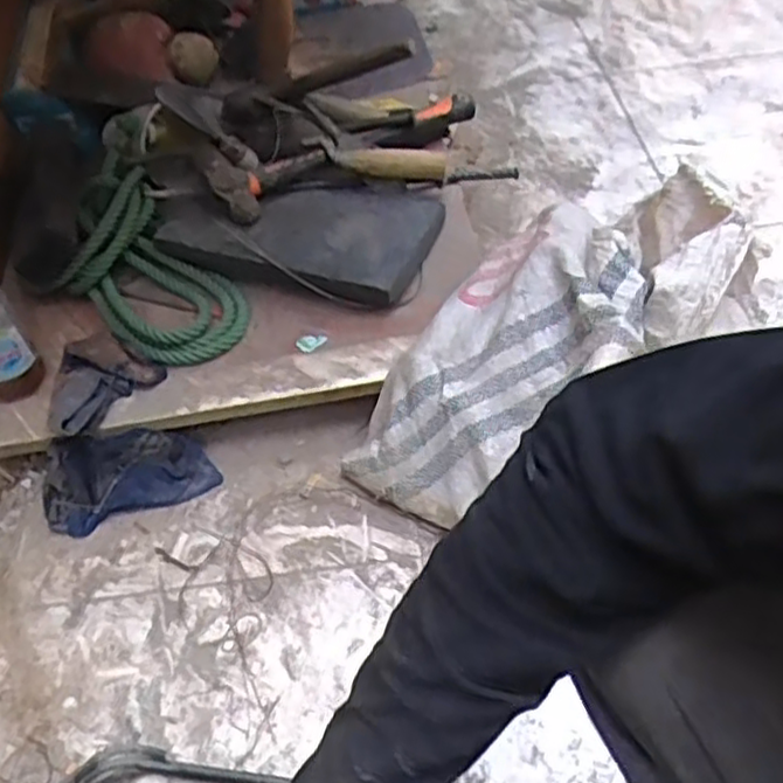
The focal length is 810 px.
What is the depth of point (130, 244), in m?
0.877
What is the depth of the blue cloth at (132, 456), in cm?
82.5
